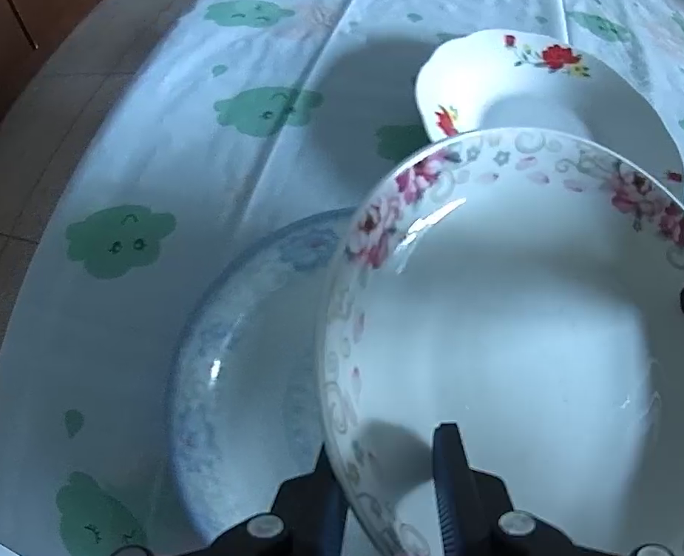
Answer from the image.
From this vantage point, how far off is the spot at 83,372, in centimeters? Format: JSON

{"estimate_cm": 19.8}

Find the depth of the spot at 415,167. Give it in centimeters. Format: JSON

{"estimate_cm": 13.7}

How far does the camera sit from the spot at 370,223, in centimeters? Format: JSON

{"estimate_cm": 12.8}

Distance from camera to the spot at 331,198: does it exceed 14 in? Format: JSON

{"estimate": false}

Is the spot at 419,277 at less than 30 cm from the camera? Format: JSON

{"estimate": true}

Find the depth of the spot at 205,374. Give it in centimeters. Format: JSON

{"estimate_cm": 17.8}

